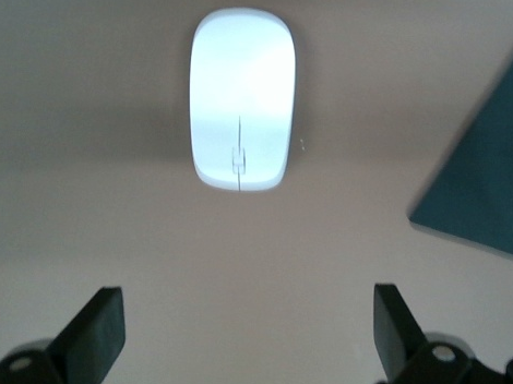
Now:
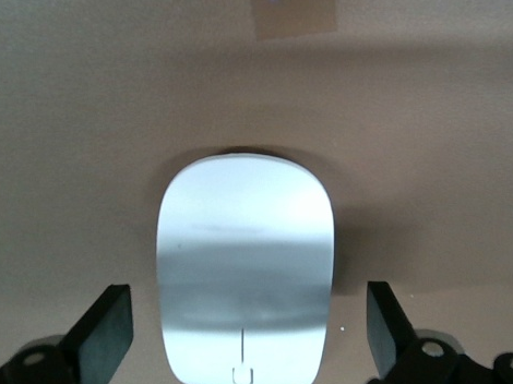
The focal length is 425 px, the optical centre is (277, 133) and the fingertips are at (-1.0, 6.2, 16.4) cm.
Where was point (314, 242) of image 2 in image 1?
[284, 67]
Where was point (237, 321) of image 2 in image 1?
[237, 112]
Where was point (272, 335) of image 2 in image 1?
[257, 121]
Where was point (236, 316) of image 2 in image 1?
[236, 109]
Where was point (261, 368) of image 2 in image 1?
[250, 150]
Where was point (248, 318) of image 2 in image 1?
[244, 110]
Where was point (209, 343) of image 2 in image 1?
[218, 124]
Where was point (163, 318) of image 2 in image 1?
[191, 121]
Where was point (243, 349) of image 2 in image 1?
[240, 132]
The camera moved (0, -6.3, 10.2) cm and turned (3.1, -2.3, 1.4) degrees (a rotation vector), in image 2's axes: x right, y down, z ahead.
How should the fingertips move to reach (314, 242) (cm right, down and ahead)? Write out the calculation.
Same point in image 1: (284, 67)
Lens distortion: small
Without the rotation = (284, 67) rotated by (-3.1, 2.3, -1.4) degrees = (300, 90)
Parallax in y = 90 − 242 = -152 px
Pixels from centre = 90 − 133 = -43 px
Depth = (focal length × move down − pixels from centre × move ahead) ÷ parallax = (425 × (-6.3) − (-43) × 10.2) ÷ (-152) = (-2677.5 − (-438.6)) ÷ (-152) = -2238.9 ÷ (-152) = 14.7 cm
Right of the camera = (x − centre x) × depth ÷ focal length = (314 − 277) × 14.7 ÷ 425 = 1.3 cm
Down from the camera = (y − centre y) × depth ÷ focal length = (242 − 133) × 14.7 ÷ 425 = 3.8 cm
From the fingertips = (right, down, depth) − fingertips = (1.3, 3.8, 14.7) − (-1.0, 6.2, 16.4) = (2.3, -2.4, -1.7) cm
Would closing now pinch that exact spot? no
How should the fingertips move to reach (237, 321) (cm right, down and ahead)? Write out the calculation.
Same point in image 1: (237, 112)
Lens distortion: small
Without the rotation = (237, 112) rotated by (-3.1, 2.3, -1.4) degrees = (254, 136)
Parallax in y = 136 − 321 = -185 px
Pixels from centre = 136 − 133 = 3 px
Depth = (focal length × move down − pixels from centre × move ahead) ÷ parallax = (425 × (-6.3) − 3 × 10.2) ÷ (-185) = (-2677.5 − 30.6) ÷ (-185) = -2708.1 ÷ (-185) = 14.6 cm
Right of the camera = (x − centre x) × depth ÷ focal length = (237 − 277) × 14.6 ÷ 425 = -1.4 cm
Down from the camera = (y − centre y) × depth ÷ focal length = (321 − 133) × 14.6 ÷ 425 = 6.5 cm
From the fingertips = (right, down, depth) − fingertips = (-1.4, 6.5, 14.6) − (-1.0, 6.2, 16.4) = (-0.4, 0.3, -1.8) cm
Would closing now pinch that exact spot? yes
